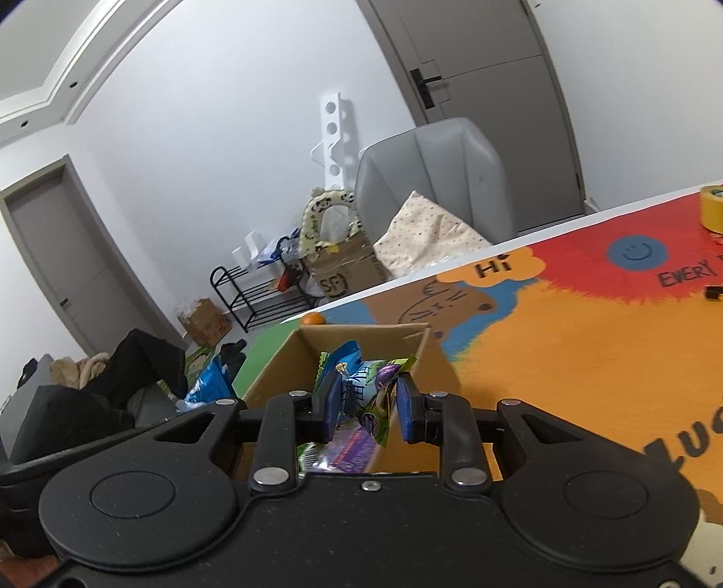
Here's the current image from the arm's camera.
i need the depth for the box near [289, 362]
Say it as you would aloud.
=> thirty-four centimetres
Tell which is farther away: pixel [559, 140] or pixel [142, 175].
=> pixel [142, 175]
Give me the depth of pixel [168, 250]. Say it as you would aloud.
=> two hundred twenty-eight centimetres
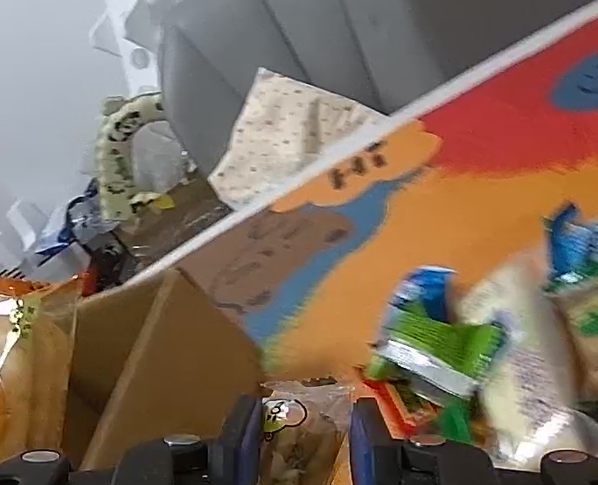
i need the depth for the box near [162, 370]
Say it as you would aloud.
=> thirty centimetres
Tell which is farther away: pixel [28, 199] or pixel [14, 31].
=> pixel [28, 199]
Give me the depth of pixel [316, 112]. Say it as you would aloud.
=> one hundred seven centimetres
